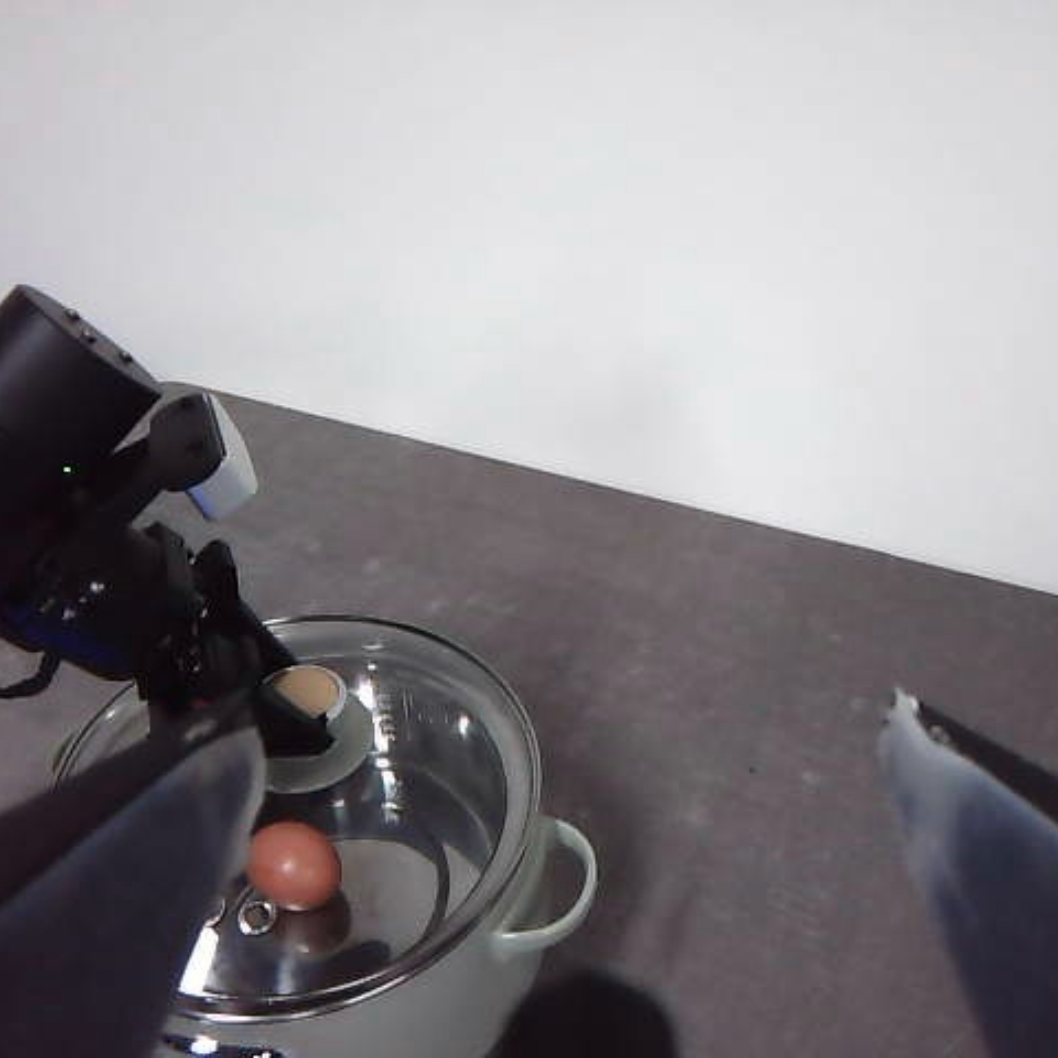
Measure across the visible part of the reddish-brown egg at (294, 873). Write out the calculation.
True size: about 4.4 cm
Endpoints: (294, 823), (294, 909)
Size in pixels = 909 - 823 = 86 px
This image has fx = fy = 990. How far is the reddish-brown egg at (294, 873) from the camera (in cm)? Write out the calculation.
Distance = focal length * true size / size in pixels = 990 * 4.4 / 86 = 50.7 cm
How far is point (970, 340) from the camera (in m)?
0.75
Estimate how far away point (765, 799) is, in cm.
67.0
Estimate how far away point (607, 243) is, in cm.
81.8
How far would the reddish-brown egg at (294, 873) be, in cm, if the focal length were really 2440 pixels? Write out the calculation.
Distance = focal length * true size / size in pixels = 2440 * 4.4 / 86 = 124.8 cm
